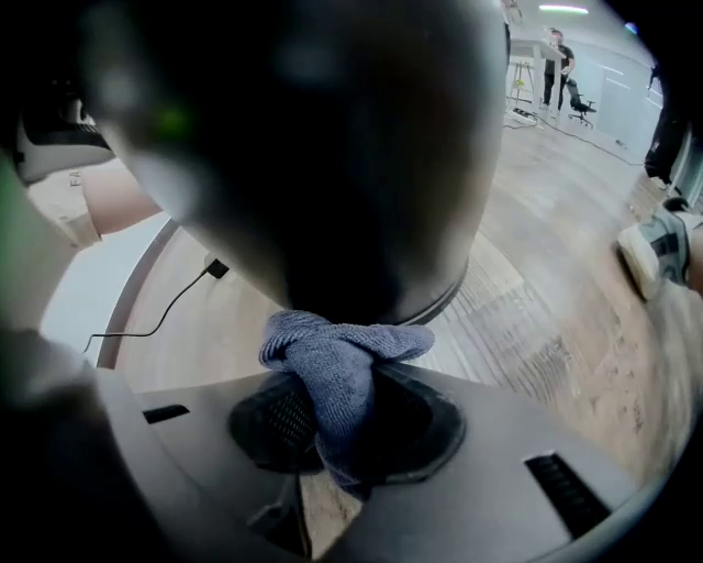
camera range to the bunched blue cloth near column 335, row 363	0.07 m
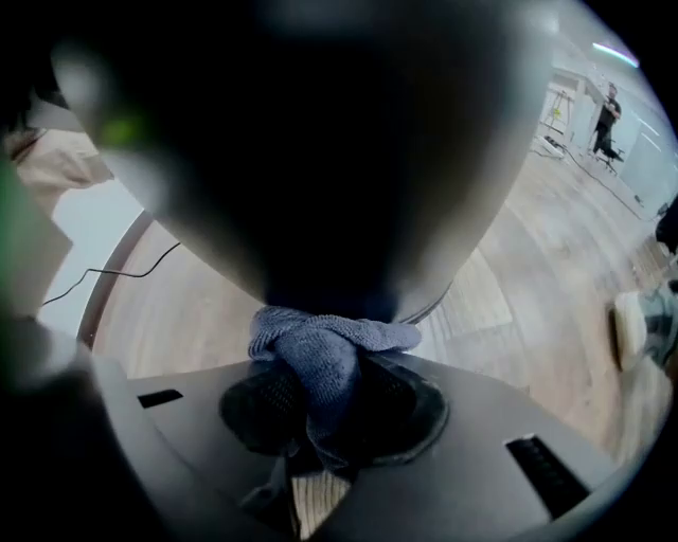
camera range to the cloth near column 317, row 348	0.07 m
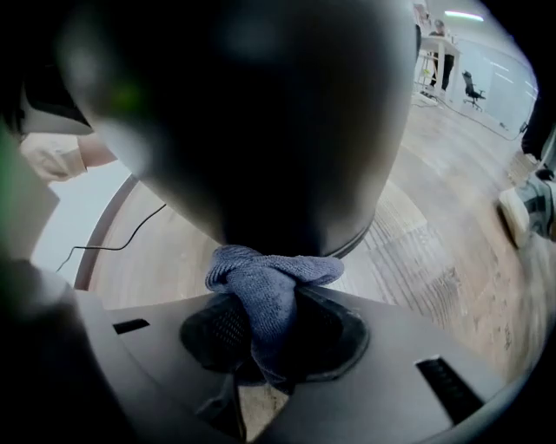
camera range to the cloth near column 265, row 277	0.07 m
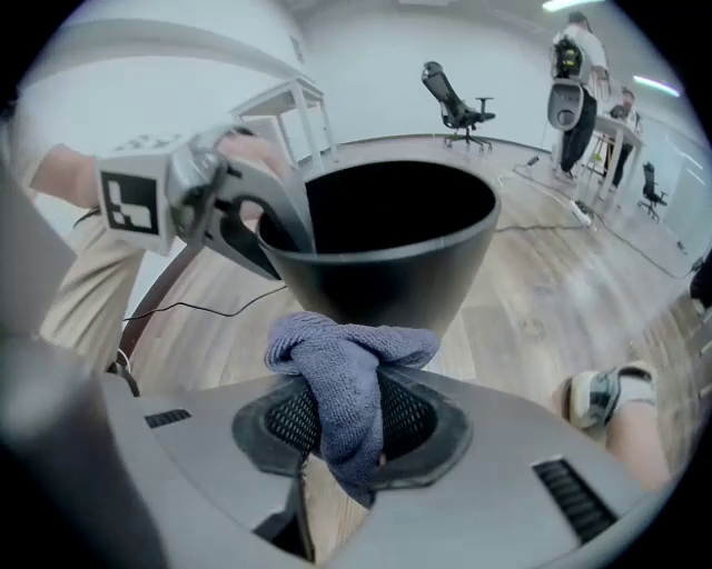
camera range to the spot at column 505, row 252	0.38 m
